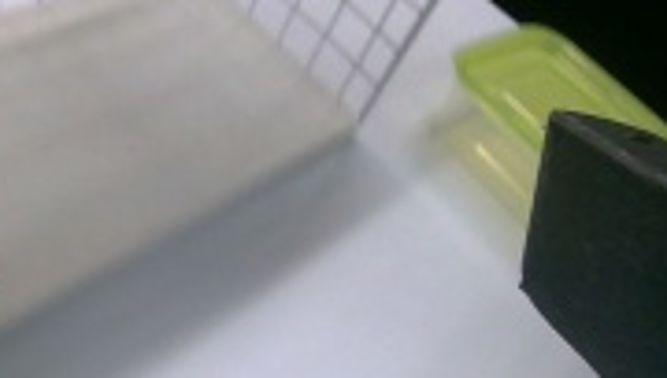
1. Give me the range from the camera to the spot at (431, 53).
Roughly 55.8 cm.
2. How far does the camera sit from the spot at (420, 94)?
Roughly 52.0 cm.
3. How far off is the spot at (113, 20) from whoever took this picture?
Roughly 42.5 cm.
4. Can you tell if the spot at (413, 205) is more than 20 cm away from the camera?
Yes.
